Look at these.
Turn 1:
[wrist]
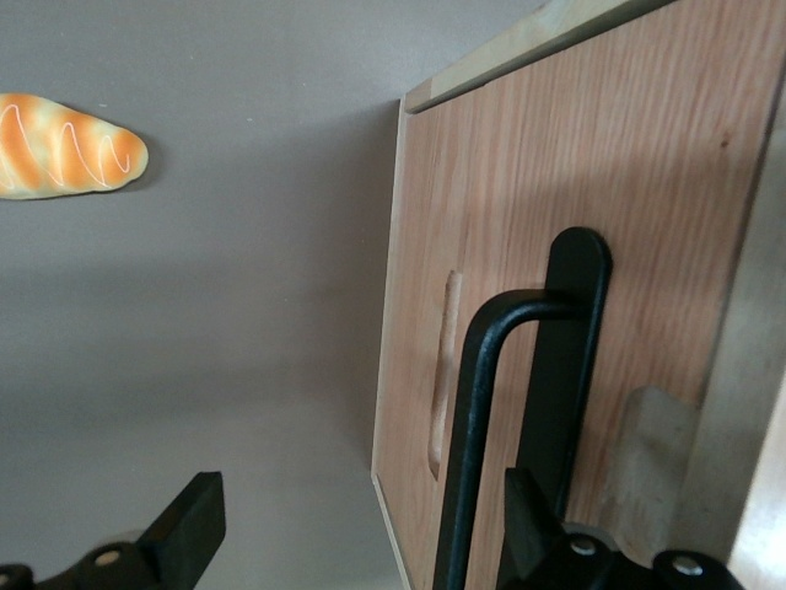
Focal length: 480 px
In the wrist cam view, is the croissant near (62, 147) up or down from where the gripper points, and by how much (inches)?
Shift 5.0 inches up to line up.
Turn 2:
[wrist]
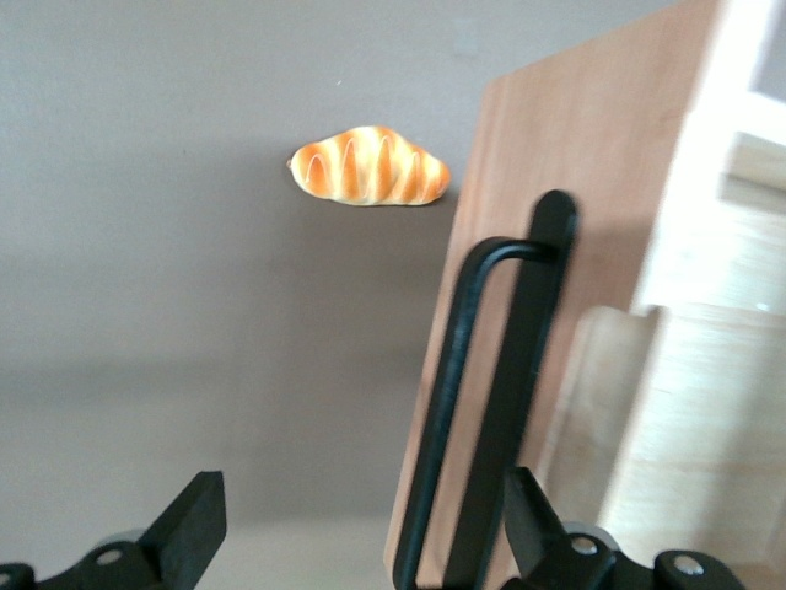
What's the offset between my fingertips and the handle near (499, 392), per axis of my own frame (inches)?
Shift 2.1 inches to the right, 0.4 inches up and 1.3 inches forward.
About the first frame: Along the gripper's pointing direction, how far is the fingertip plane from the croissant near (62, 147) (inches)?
Close to 6.3 inches.
